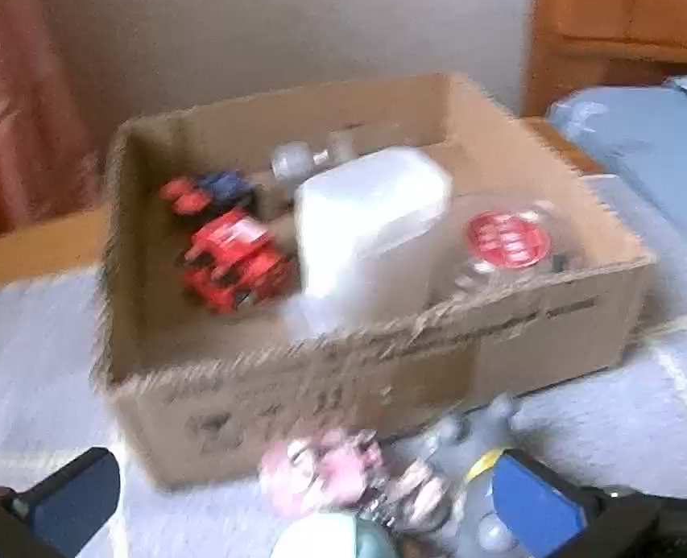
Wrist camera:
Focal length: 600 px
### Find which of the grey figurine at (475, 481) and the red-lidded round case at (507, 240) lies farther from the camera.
The red-lidded round case.

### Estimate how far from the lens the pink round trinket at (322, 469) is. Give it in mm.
246 millimetres.

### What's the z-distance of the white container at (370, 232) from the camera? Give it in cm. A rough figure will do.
25 centimetres.

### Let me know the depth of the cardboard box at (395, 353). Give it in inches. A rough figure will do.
9 inches.

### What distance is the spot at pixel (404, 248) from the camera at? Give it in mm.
265 millimetres.

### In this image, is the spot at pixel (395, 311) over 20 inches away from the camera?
Nope.

